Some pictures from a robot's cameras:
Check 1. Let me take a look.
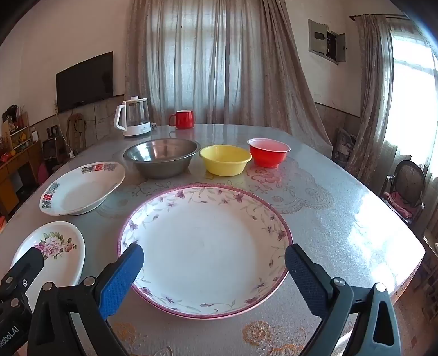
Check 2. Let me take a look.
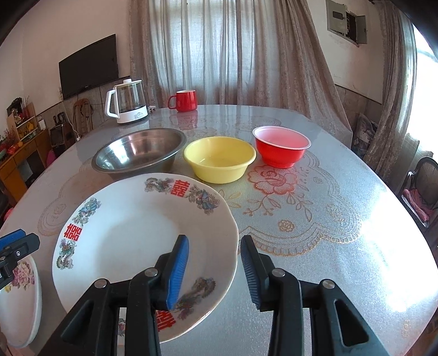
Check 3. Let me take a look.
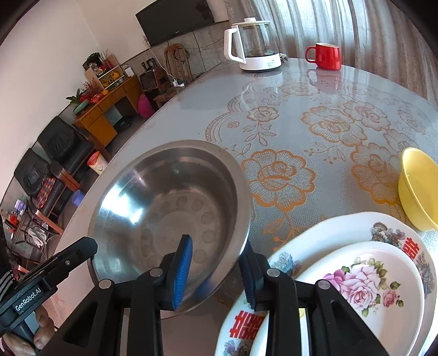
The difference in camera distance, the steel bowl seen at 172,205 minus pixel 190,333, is three inches.
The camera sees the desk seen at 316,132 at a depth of nine inches.
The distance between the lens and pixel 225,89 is sixteen inches.
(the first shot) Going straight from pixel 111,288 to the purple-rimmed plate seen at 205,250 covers six inches.
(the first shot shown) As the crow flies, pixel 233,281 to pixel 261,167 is twelve inches.
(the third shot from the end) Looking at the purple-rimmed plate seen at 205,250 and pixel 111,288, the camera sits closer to pixel 111,288.
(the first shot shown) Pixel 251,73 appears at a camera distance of sixty-four inches.
